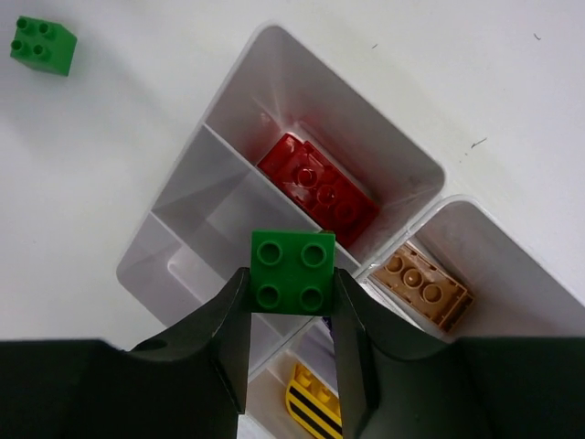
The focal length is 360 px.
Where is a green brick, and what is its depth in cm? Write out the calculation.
Location: (43, 45)
Endpoints: (37, 70), (49, 21)
Span in pixels = sqrt((49 - 37)^2 + (70 - 21)^2) = 50 px
True span: about 3.6 cm
Distance = focal length * true span / span in pixels = 360 * 3.6 / 50 = 25.9 cm
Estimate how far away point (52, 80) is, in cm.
27.7
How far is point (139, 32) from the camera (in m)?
0.276
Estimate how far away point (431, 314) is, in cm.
23.6
